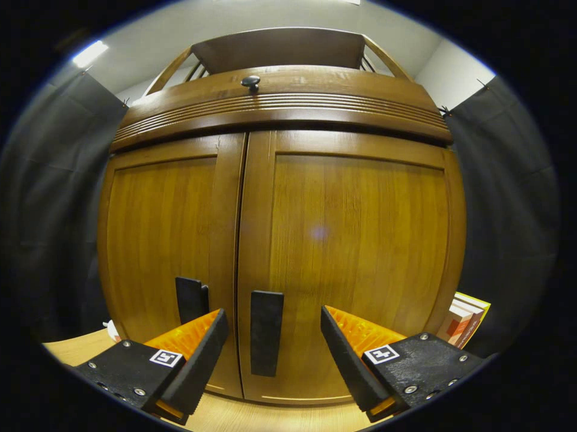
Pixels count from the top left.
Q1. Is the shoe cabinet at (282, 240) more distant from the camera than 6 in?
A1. yes

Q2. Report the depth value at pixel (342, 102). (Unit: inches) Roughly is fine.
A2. 8 in

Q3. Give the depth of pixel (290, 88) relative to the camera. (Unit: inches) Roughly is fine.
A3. 8 in

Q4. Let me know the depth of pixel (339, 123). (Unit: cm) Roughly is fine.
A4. 20 cm

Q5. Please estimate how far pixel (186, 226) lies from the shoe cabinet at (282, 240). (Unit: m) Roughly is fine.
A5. 0.12 m

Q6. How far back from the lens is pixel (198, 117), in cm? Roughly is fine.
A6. 21 cm

